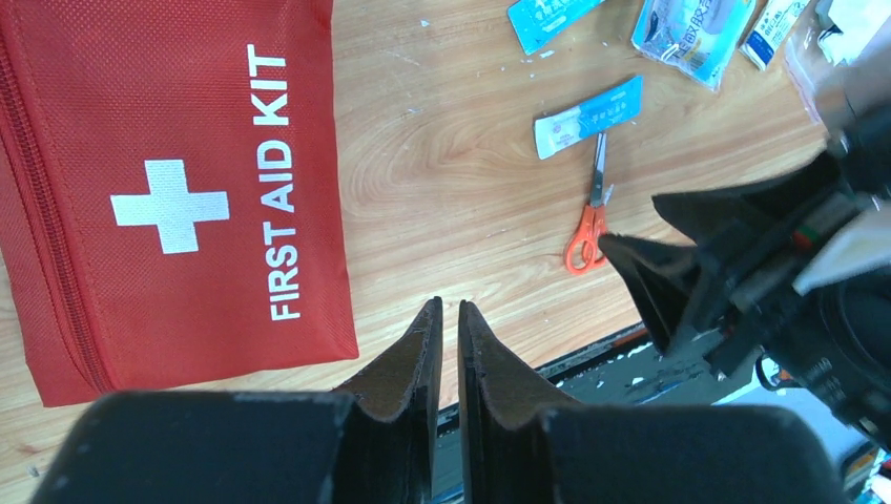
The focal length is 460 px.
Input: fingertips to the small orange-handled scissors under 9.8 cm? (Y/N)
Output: N
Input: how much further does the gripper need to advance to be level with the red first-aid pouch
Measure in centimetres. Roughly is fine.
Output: 3 cm
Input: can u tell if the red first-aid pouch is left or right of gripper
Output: left
